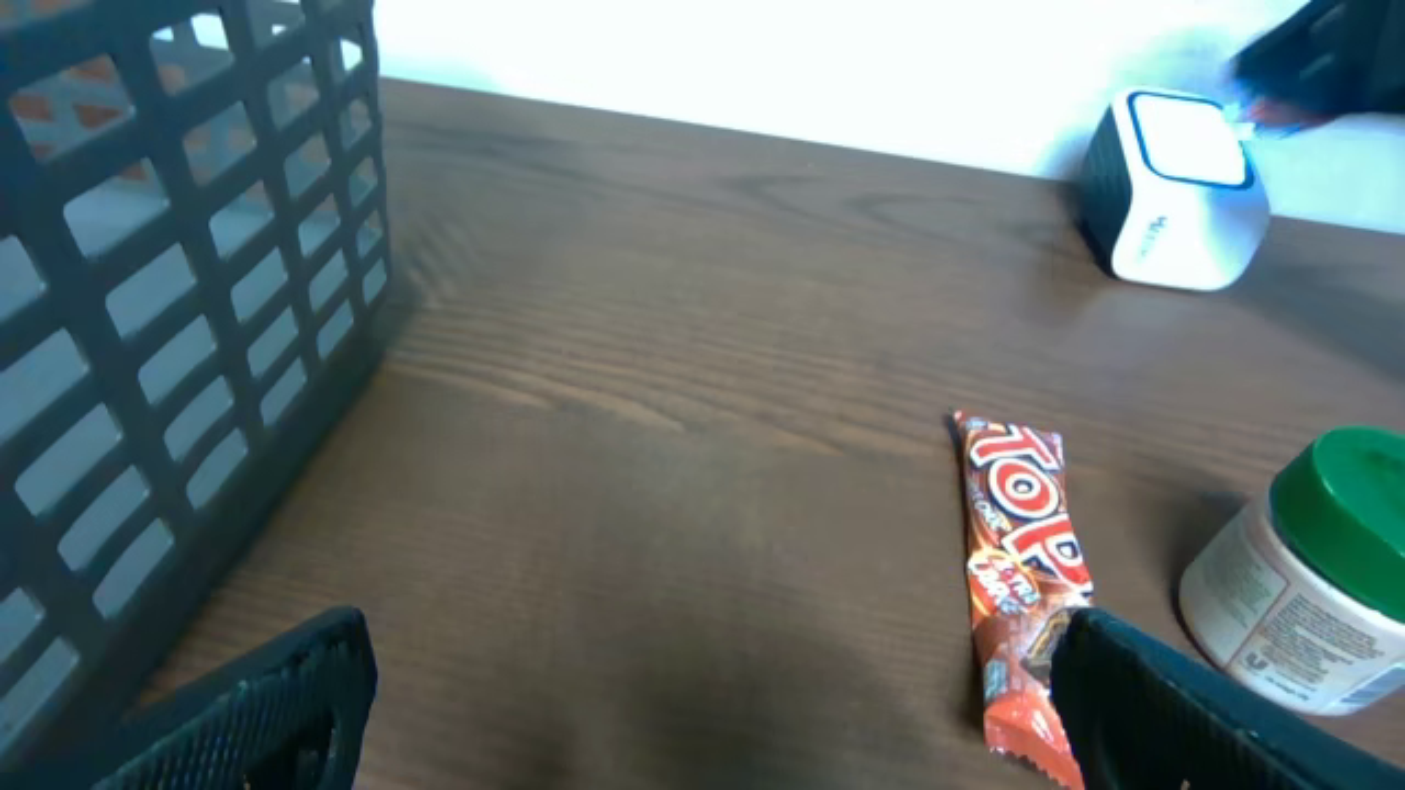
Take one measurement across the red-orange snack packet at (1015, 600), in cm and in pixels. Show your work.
Actual size ≈ 4.3 cm
Opposite edges: (971, 604), (1089, 594)
Apparent size = sqrt((1089 - 971)^2 + (604 - 594)^2) = 118 px
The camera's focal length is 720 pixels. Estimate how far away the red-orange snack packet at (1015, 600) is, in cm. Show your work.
Depth = focal length * actual size / apparent size = 720 * 4.3 / 118 = 26.2 cm
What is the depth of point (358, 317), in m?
0.292
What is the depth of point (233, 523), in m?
0.238
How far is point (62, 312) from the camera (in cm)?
14.7
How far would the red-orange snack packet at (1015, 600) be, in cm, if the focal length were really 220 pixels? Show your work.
Depth = focal length * actual size / apparent size = 220 * 4.3 / 118 = 8.0 cm
